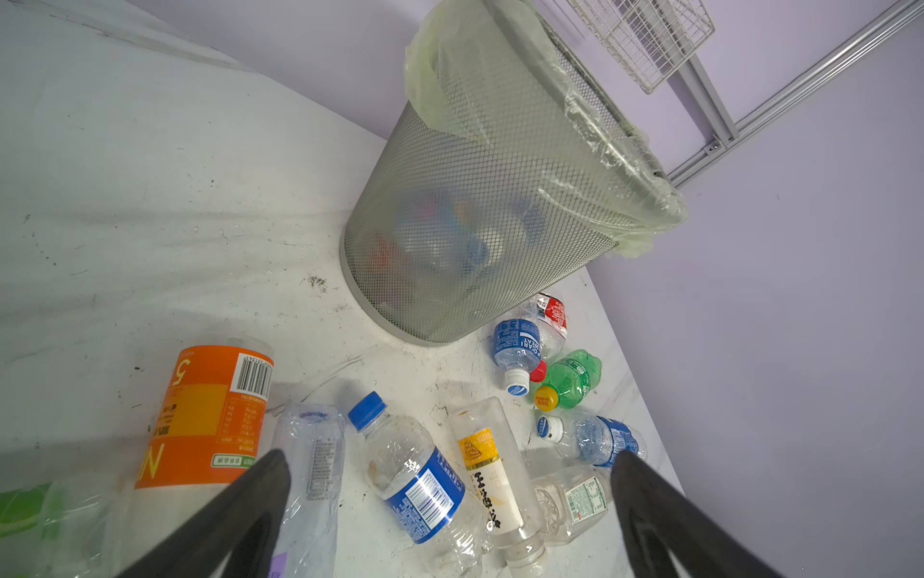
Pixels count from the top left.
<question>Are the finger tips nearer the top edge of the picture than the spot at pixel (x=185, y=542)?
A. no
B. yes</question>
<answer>B.</answer>
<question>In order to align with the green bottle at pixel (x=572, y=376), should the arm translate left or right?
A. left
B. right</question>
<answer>B.</answer>
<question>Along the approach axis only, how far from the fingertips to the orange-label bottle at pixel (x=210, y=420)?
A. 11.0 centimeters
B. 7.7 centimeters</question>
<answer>B.</answer>
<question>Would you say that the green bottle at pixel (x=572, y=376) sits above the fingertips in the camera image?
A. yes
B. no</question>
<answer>A.</answer>
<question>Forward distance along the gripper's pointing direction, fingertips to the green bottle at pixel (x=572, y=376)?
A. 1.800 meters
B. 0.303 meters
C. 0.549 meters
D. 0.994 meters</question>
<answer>B.</answer>
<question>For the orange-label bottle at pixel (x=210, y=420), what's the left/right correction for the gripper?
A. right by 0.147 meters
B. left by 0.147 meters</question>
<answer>B.</answer>
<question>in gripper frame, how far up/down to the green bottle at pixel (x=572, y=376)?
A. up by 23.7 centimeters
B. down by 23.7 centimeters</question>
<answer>B.</answer>
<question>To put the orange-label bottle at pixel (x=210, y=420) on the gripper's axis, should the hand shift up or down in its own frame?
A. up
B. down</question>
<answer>B.</answer>
